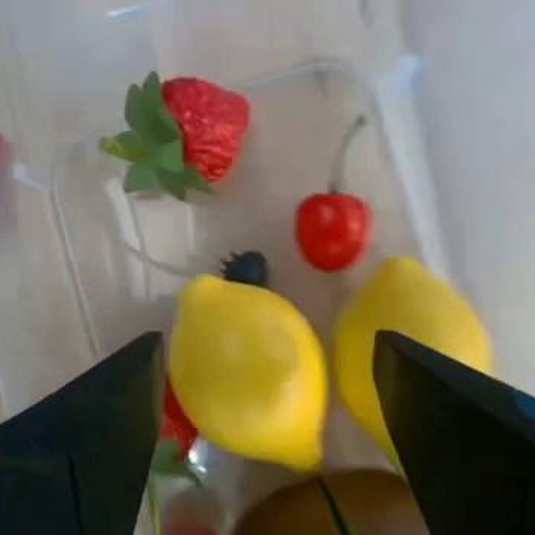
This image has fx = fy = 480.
The strawberry located at 189,127 is to the right of the end effector, true? Answer: no
The cherry located at 330,231 is to the right of the end effector, true? Answer: yes
The cherry located at 330,231 is how far from the camera? Answer: roughly 138 mm
What is the up/down distance the TCP must travel in the tool frame to align with the cherry located at 330,231? Answer: up: 18 mm
remaining TCP advance to the strawberry located at 189,127? Answer: roughly 39 mm
wrist cam: the strawberry located at 189,127 above or below the jaws' center line, how far Answer: up: 46 mm
